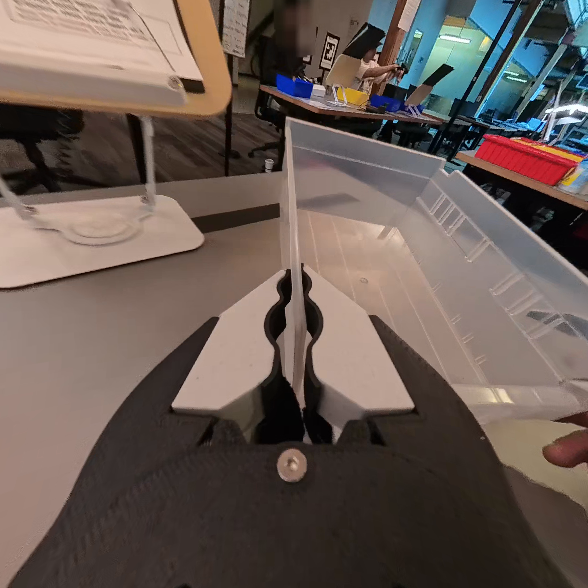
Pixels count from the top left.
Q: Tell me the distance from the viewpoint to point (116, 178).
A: 196.6 cm
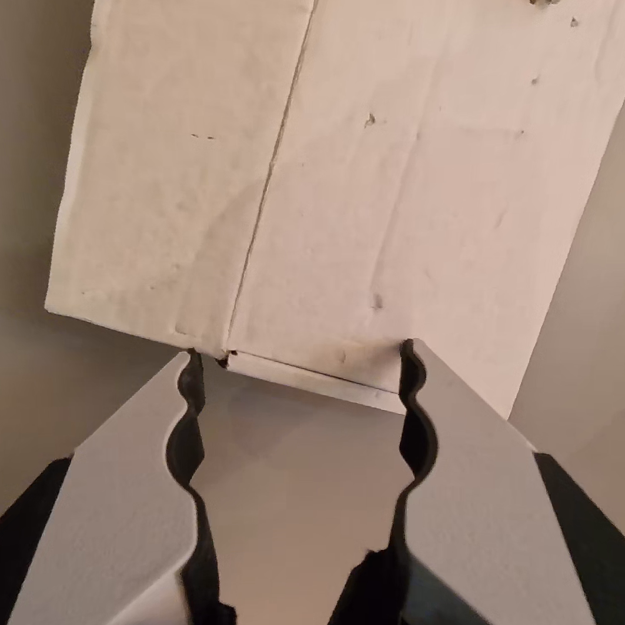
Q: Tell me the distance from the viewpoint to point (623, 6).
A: 16.8 cm
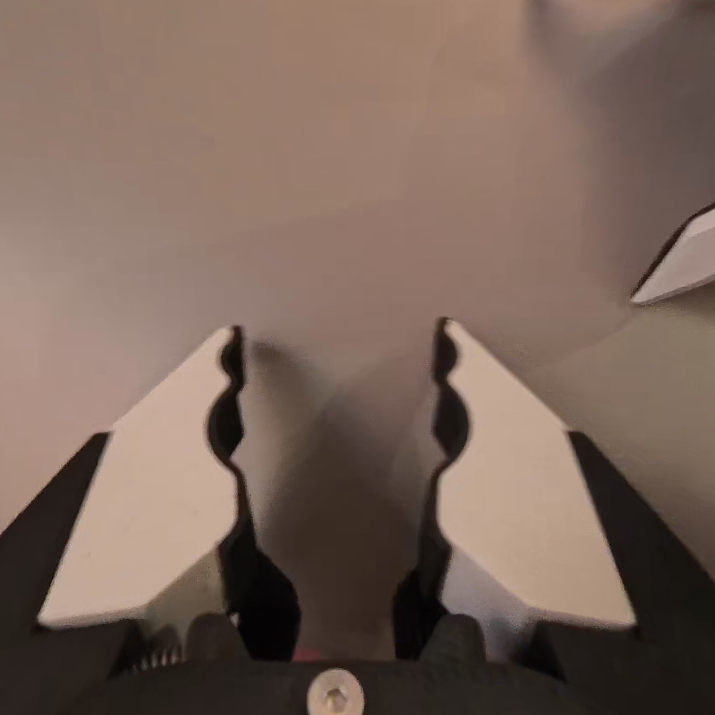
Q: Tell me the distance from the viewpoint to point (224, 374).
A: 10.6 cm
